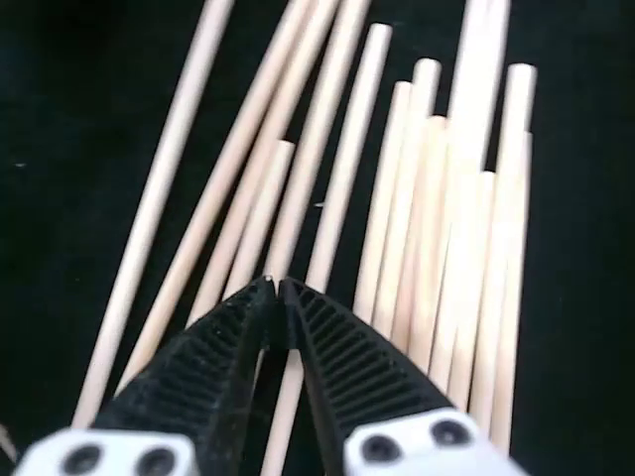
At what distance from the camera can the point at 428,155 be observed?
0.132 metres

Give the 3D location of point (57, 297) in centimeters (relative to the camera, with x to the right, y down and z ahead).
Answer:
(-7.8, 2.0, 14.0)

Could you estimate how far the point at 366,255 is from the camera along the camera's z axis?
13.2 centimetres

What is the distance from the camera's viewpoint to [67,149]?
0.464 ft

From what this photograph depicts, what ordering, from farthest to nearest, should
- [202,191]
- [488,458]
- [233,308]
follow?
[202,191]
[233,308]
[488,458]

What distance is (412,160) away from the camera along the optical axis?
133 millimetres

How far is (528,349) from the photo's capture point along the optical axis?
0.423ft

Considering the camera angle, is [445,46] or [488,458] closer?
[488,458]

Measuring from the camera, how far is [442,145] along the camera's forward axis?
13.2 centimetres

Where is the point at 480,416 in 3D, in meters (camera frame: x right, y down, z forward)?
(0.048, 0.052, 0.127)

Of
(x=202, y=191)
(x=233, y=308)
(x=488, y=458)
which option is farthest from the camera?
(x=202, y=191)

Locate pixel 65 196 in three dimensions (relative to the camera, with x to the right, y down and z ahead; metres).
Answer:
(-0.076, -0.011, 0.141)

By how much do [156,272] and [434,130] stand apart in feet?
0.307

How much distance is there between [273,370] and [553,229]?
90 mm

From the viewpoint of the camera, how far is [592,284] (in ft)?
0.422

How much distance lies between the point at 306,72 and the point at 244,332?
80mm

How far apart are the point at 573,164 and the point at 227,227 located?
10.3 centimetres

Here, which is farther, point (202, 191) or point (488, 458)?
point (202, 191)

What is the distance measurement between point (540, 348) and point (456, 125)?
0.224 ft

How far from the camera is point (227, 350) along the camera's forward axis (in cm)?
9.9

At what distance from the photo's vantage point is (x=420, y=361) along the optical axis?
0.130m

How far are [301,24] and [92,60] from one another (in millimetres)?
66

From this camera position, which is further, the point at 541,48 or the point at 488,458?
the point at 541,48
